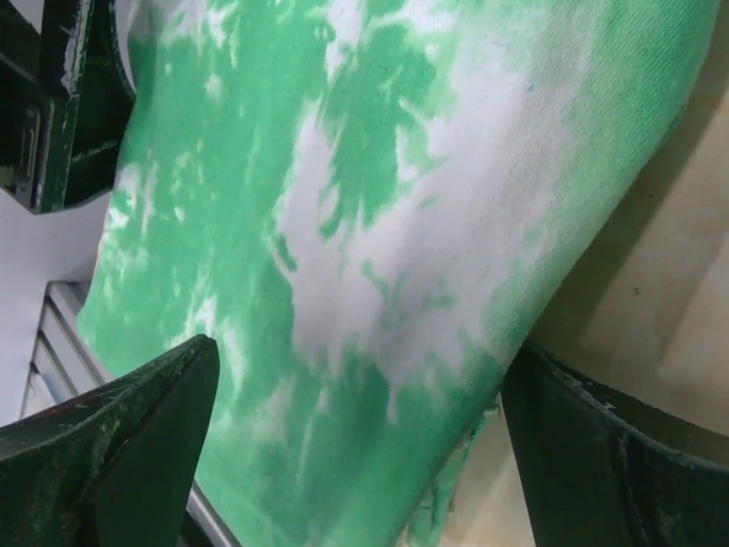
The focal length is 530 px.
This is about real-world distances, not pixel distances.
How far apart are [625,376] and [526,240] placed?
5.3 centimetres

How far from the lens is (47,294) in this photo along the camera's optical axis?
39.9cm

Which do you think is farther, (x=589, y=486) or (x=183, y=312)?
(x=183, y=312)

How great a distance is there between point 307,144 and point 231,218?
49 millimetres

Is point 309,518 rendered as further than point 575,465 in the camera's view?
Yes

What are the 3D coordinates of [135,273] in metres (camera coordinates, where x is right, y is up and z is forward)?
(-0.101, 0.000, 0.237)

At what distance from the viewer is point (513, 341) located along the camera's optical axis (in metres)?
0.107

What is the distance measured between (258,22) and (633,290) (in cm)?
15.2

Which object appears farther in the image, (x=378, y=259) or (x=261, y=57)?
(x=261, y=57)

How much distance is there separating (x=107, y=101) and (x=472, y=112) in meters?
0.180

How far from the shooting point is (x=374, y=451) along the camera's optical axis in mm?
129

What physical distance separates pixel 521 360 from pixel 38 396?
1.301 ft

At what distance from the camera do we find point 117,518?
0.088m

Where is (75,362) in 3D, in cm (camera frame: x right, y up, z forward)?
(-19.5, -6.0, 35.9)

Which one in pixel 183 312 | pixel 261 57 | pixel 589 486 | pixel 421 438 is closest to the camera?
pixel 589 486

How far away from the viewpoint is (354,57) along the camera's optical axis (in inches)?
5.52

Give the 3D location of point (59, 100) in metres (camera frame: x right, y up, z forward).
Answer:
(-0.116, 0.066, 0.203)

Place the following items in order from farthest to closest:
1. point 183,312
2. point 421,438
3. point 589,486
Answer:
1. point 183,312
2. point 421,438
3. point 589,486

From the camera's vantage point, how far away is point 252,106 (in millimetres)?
189

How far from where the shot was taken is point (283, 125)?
0.563 ft

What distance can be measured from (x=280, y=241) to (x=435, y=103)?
0.068 m

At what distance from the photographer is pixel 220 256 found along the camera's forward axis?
19.4cm

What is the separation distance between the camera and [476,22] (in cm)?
11.0
